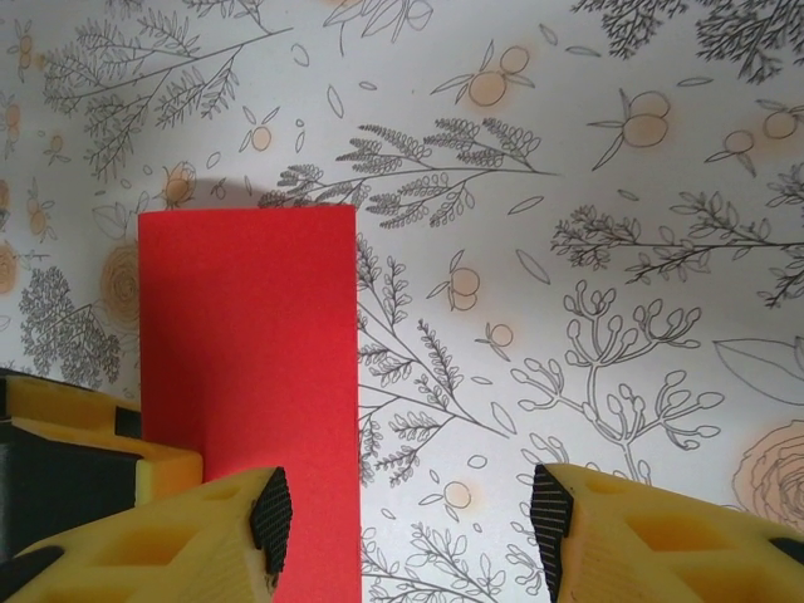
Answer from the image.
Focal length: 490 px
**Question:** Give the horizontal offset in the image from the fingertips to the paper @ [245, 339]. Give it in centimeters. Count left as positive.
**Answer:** 5.9

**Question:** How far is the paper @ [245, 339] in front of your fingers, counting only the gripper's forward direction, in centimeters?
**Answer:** 8.7

